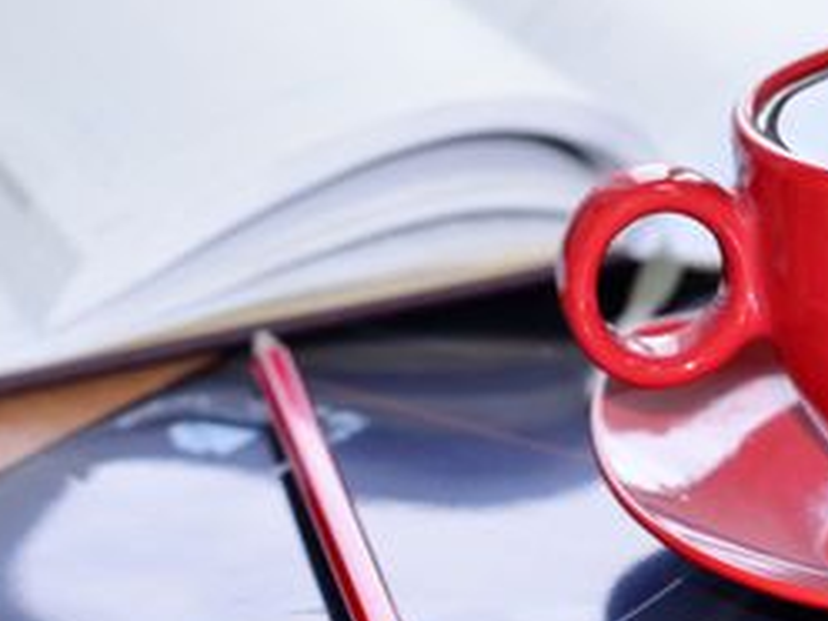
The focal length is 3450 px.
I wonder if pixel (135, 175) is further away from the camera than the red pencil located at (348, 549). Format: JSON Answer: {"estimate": true}
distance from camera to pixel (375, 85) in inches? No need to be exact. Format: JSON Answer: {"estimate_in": 29}
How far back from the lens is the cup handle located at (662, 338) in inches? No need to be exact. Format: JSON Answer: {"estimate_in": 24}
